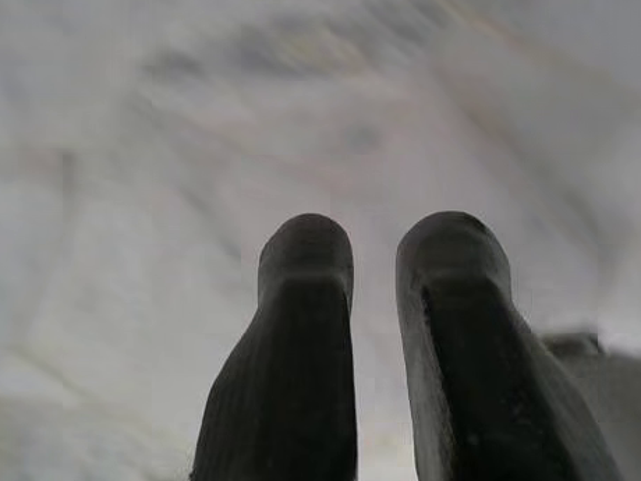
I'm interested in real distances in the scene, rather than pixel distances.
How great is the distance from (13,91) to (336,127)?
49.5 centimetres

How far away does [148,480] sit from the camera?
72.3 cm

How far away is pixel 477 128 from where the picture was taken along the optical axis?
24.02 inches

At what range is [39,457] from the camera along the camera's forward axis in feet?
2.535

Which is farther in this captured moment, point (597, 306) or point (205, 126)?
point (205, 126)

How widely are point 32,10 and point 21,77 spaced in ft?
0.325

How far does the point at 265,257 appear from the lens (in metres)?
0.100

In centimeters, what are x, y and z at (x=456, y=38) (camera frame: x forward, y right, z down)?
(60.8, 14.9, -22.2)

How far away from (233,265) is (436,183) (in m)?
0.256

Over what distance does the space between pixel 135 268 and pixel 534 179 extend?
1.605ft

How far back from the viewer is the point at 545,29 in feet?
1.932

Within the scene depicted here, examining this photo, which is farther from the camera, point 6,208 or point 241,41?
point 6,208

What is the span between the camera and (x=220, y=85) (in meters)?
0.675

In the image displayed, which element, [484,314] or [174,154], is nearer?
[484,314]

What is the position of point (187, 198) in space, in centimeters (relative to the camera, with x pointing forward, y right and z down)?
(68.8, -16.2, -5.1)

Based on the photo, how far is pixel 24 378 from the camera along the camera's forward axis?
78.2 centimetres

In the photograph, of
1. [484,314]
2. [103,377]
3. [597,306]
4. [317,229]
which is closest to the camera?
[484,314]

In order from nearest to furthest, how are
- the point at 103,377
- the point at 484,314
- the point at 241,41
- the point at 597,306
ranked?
the point at 484,314 < the point at 597,306 < the point at 241,41 < the point at 103,377

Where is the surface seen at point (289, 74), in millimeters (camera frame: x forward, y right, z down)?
(649, -36, -193)

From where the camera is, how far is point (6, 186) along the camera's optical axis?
2.629 feet

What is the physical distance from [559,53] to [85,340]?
675mm

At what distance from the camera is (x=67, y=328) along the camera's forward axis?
762mm

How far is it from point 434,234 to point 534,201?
561 mm
